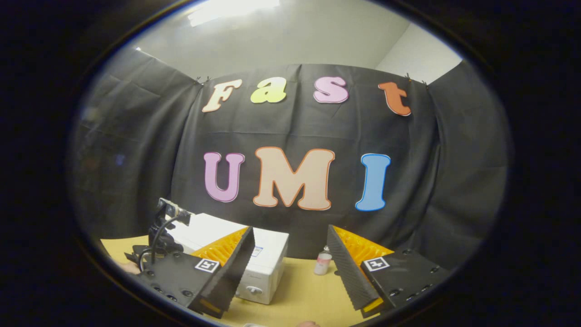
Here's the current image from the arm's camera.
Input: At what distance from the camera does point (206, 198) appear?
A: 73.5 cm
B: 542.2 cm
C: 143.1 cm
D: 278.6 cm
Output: A
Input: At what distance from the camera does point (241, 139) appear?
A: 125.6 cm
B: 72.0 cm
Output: B
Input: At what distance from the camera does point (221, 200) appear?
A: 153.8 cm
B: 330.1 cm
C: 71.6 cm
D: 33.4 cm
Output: C
